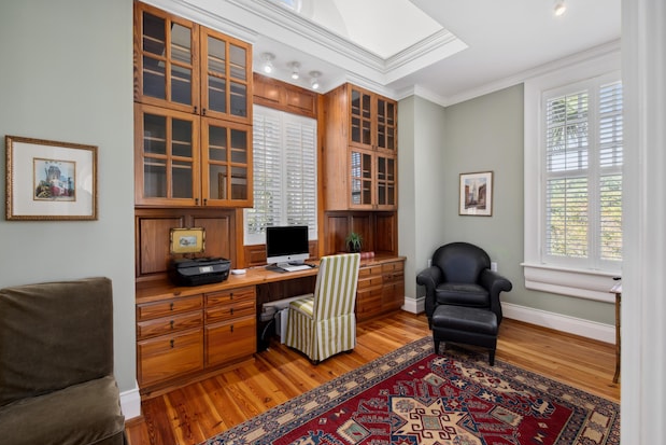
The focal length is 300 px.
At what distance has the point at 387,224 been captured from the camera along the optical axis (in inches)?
176

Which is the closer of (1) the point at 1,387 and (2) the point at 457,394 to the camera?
(1) the point at 1,387

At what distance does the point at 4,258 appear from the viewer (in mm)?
1719

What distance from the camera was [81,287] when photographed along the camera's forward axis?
1803 millimetres

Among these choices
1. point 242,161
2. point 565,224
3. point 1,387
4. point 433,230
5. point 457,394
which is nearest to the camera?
point 1,387

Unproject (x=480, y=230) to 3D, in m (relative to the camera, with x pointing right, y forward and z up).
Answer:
(2.01, 4.08, -0.10)

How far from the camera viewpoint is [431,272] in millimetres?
3734

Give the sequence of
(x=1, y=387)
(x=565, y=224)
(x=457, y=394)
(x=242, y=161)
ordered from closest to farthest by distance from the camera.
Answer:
(x=1, y=387), (x=457, y=394), (x=242, y=161), (x=565, y=224)

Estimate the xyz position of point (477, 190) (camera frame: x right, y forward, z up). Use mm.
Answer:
(1967, 4090, 440)

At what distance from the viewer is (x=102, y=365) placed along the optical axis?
1791 millimetres

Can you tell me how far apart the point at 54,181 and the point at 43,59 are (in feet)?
2.34

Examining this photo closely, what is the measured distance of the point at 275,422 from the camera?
200 cm

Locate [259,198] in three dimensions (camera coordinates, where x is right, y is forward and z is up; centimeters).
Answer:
(-82, 343, 27)

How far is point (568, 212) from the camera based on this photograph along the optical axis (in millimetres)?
3346

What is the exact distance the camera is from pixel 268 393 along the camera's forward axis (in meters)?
2.32

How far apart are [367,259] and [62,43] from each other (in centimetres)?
340

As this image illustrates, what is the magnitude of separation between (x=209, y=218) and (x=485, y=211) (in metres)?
3.41

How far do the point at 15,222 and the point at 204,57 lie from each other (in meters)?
1.77

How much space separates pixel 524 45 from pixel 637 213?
3.45m

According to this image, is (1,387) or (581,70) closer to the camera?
(1,387)

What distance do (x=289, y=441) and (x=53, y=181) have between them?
211 cm

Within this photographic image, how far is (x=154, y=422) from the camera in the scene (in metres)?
2.02

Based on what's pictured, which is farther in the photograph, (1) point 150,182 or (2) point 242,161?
(2) point 242,161
